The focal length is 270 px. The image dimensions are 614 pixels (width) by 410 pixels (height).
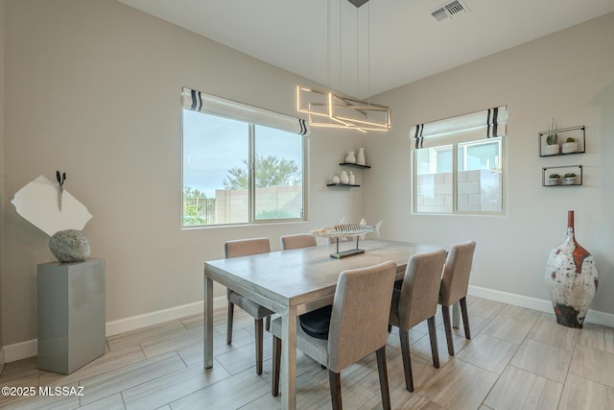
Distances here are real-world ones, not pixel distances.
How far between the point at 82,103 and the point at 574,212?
15.6 ft

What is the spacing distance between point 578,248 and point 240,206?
3.51 m

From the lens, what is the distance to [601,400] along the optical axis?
1.61 meters

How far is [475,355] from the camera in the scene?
2090 millimetres

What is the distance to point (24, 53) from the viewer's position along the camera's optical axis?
2.04 meters

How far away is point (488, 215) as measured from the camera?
3.37m

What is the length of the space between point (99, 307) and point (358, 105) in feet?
8.69

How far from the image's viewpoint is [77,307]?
74.0 inches

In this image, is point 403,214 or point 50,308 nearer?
point 50,308

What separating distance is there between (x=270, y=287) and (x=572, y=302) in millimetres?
2926

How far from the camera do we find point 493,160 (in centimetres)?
338

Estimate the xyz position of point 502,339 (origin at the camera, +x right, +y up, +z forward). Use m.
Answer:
(1.71, -1.17, 2.35)

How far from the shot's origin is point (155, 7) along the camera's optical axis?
8.20 feet

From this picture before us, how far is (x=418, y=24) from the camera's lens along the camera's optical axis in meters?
2.73

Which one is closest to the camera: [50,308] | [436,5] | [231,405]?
[231,405]

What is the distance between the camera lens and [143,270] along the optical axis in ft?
8.47

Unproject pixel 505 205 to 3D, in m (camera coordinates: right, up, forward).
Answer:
(2.41, 0.00, 3.26)

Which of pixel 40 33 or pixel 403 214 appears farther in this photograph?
pixel 403 214

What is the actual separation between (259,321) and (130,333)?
4.70 ft

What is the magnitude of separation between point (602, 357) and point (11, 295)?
4.50 metres

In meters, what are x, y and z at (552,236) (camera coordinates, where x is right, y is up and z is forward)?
(2.65, -0.34, 2.90)

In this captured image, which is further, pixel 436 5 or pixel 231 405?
pixel 436 5

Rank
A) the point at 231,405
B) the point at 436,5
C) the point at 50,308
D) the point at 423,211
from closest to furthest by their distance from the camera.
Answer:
the point at 231,405 → the point at 50,308 → the point at 436,5 → the point at 423,211
